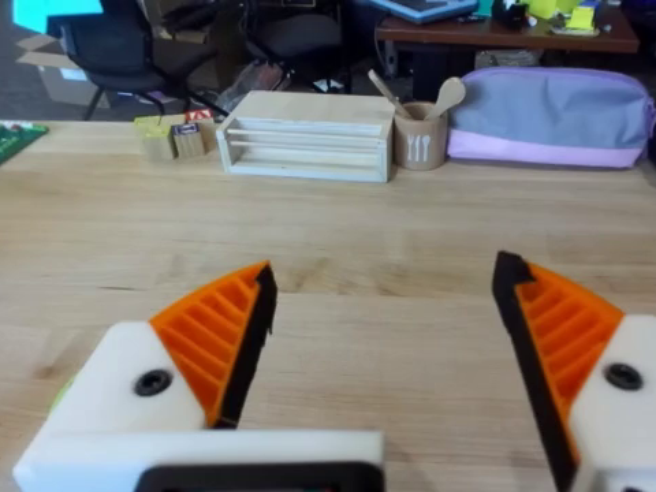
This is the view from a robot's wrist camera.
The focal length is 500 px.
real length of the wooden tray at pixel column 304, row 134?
19.0 centimetres

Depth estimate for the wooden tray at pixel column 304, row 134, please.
55.2 centimetres

